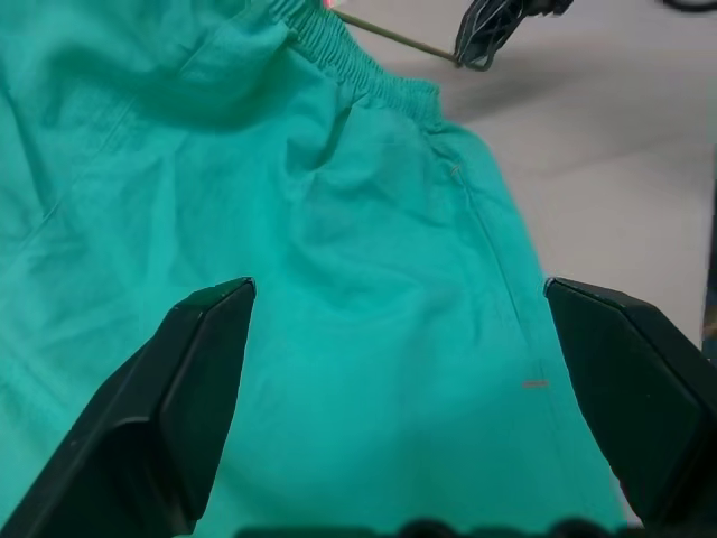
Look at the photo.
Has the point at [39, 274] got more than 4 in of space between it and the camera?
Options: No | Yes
Yes
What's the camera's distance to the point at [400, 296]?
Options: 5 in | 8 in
8 in
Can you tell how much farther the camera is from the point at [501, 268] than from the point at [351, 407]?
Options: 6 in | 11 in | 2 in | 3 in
2 in
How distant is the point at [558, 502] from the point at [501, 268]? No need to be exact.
4 in
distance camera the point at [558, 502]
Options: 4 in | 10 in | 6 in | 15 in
6 in
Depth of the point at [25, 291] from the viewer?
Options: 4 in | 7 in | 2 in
7 in
